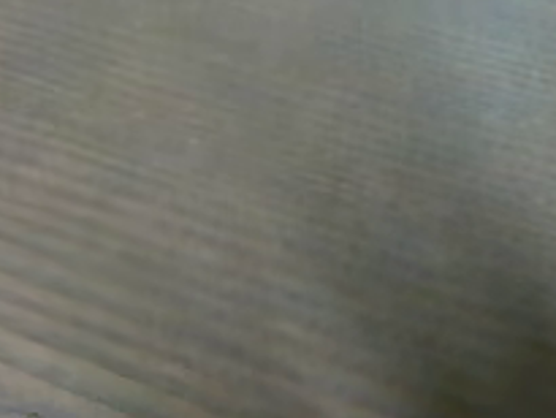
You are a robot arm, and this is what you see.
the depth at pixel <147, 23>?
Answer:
Around 29.0 cm.
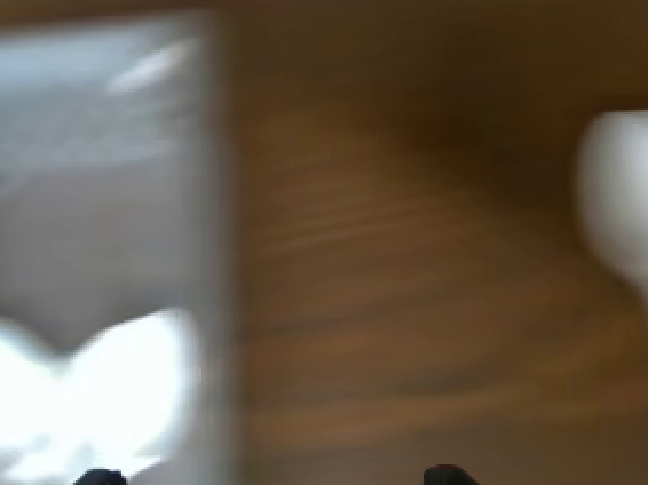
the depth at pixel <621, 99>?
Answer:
Around 30.0 cm.
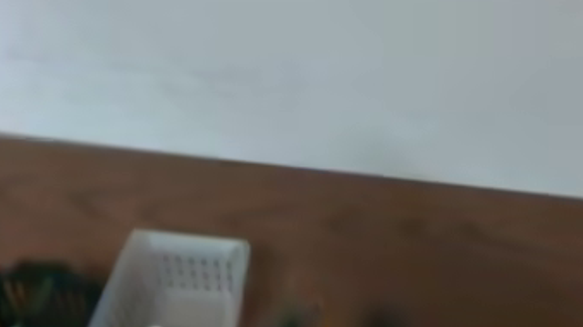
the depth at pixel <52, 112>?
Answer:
Around 78.0 cm.
